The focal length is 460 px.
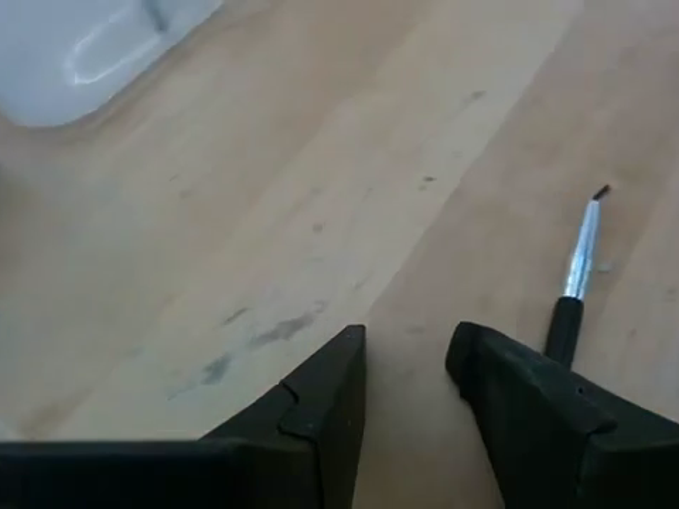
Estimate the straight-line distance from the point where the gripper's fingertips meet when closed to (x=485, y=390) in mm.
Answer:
22

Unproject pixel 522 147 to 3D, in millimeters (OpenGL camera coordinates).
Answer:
(50, 29, -122)

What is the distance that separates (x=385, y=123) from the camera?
0.428ft

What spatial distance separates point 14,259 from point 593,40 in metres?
0.178

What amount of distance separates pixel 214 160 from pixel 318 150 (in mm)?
30

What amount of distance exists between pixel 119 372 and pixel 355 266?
62 mm

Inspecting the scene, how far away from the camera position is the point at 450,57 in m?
0.137

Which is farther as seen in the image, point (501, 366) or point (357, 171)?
point (357, 171)

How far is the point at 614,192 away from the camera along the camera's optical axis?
0.370 ft

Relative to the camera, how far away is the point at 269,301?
115 millimetres

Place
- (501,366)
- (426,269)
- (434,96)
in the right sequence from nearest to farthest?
(501,366) → (426,269) → (434,96)

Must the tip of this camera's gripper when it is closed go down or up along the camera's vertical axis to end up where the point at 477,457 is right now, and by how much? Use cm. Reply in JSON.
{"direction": "down", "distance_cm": 2.3}

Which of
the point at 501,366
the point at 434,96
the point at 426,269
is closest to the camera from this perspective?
the point at 501,366

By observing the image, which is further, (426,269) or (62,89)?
(62,89)

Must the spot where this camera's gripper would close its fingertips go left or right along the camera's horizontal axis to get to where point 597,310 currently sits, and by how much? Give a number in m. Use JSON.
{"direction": "right", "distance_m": 0.042}

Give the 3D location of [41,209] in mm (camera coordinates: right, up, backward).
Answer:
(-84, 13, -135)

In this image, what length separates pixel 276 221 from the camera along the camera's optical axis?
0.123m

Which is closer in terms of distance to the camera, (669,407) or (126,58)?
(669,407)

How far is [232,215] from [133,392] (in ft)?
0.162

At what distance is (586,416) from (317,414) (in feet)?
0.121

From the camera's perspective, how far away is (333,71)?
14.2cm

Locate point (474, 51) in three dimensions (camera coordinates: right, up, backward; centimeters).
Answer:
(4.1, 6.2, -13.7)

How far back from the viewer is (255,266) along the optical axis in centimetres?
11.9

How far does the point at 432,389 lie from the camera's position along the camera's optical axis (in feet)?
0.332

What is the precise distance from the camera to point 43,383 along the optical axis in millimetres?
115

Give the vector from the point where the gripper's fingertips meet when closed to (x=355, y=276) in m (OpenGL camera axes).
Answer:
(-0.014, 0.015, -0.006)
